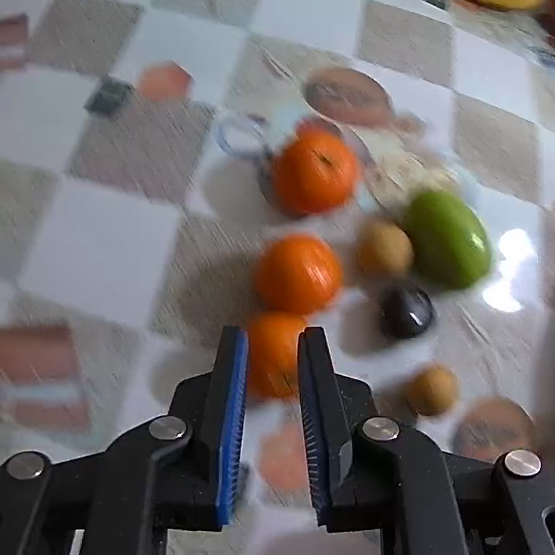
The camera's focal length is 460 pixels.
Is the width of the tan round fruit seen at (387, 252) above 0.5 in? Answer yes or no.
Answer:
Yes.
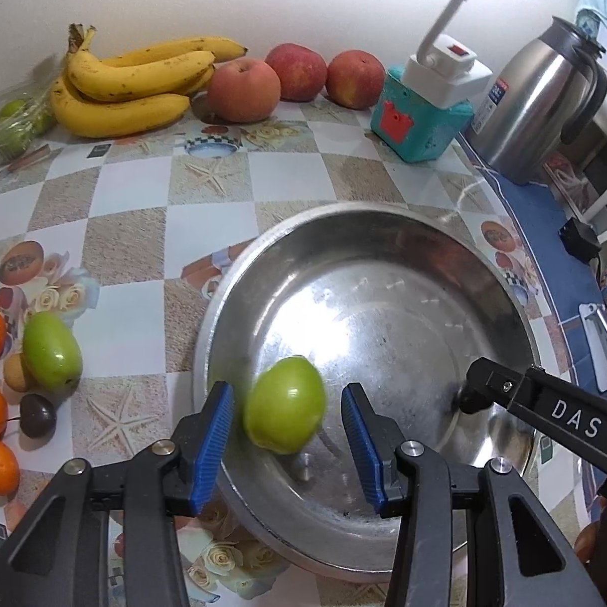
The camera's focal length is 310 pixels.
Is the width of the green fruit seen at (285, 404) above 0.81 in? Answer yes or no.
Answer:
Yes.
